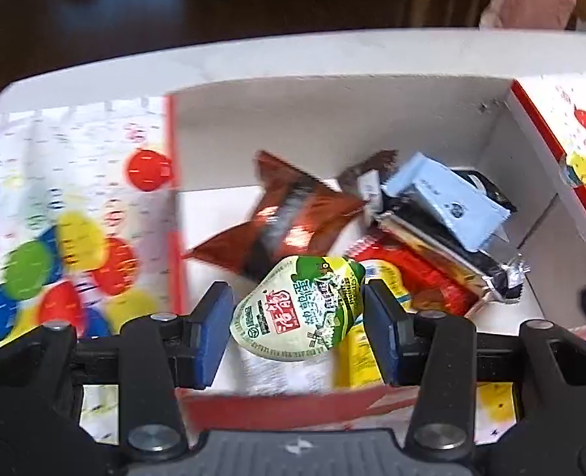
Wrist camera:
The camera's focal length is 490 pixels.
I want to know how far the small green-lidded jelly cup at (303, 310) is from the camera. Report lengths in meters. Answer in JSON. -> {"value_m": 0.147}
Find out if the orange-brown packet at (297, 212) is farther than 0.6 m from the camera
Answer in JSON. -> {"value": false}
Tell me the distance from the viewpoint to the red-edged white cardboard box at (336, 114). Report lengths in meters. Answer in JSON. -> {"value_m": 0.364}
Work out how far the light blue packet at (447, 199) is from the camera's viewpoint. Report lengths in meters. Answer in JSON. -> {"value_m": 0.340}
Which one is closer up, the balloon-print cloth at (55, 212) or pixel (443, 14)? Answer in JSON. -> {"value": "balloon-print cloth at (55, 212)"}
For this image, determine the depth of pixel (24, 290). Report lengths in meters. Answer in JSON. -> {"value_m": 0.334}
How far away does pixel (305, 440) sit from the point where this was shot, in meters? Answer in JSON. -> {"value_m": 0.064}
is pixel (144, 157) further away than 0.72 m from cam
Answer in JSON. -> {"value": false}
